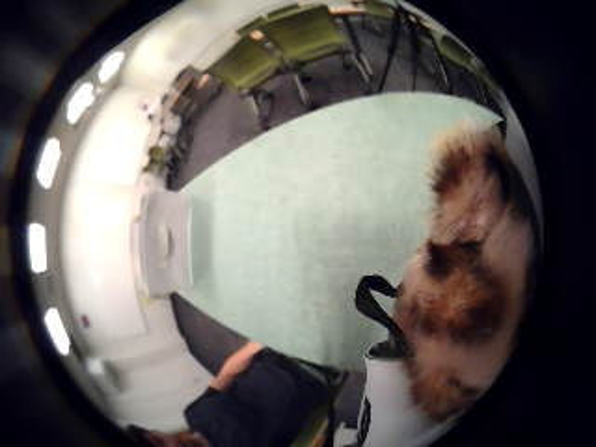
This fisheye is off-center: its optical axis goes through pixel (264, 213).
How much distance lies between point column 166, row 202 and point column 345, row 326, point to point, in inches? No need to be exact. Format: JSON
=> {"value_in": 21}
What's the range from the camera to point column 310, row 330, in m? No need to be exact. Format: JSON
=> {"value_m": 0.20}
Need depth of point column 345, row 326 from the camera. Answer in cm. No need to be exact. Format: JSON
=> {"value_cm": 17}
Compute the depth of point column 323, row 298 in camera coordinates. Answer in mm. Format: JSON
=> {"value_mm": 198}
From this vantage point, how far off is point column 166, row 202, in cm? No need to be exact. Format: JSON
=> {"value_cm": 38}
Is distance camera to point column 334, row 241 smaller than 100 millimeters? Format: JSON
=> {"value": false}
